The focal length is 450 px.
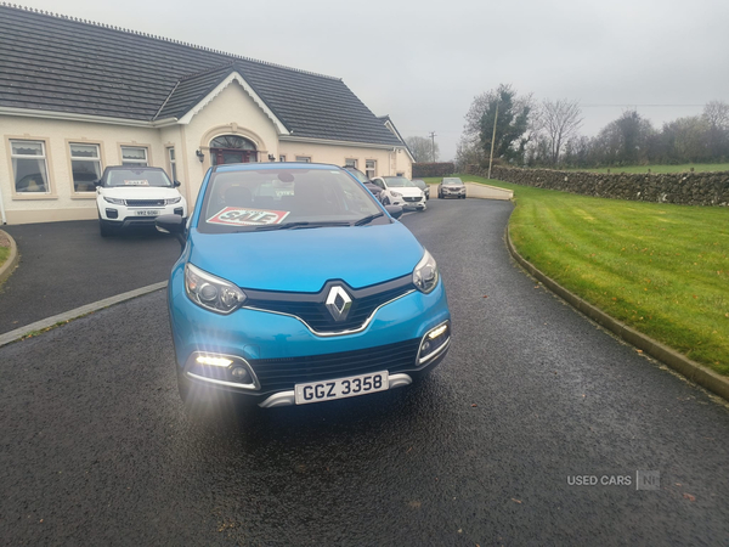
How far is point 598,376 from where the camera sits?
13.2 ft

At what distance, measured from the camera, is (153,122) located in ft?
58.2

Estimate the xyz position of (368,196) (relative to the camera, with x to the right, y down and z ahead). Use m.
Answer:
(0.04, -0.80, 4.62)

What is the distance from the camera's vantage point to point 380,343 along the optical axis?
2783 mm

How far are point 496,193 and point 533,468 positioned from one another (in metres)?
34.2

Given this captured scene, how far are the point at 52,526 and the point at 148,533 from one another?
0.50 m

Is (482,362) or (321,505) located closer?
(321,505)

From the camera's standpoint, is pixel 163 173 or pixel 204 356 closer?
pixel 204 356

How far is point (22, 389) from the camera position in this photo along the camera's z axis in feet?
12.2

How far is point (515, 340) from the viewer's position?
15.9ft

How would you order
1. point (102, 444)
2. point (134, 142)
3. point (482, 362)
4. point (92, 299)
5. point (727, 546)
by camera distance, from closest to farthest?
point (727, 546)
point (102, 444)
point (482, 362)
point (92, 299)
point (134, 142)

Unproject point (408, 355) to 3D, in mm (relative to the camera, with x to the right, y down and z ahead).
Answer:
(290, 536, 2920)

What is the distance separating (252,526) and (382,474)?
2.59ft

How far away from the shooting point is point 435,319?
3072 millimetres

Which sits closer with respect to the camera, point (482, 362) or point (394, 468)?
point (394, 468)

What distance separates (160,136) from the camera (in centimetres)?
1853

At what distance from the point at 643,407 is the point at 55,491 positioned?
4.04 metres

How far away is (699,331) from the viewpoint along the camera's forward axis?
4.58 meters

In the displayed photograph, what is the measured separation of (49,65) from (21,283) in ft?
47.2

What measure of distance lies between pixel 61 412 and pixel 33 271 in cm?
609

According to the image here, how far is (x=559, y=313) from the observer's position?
232 inches

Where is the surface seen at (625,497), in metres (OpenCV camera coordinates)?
(1.46, 1.25, 2.50)

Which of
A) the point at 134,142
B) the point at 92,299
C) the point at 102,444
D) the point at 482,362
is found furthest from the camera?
the point at 134,142
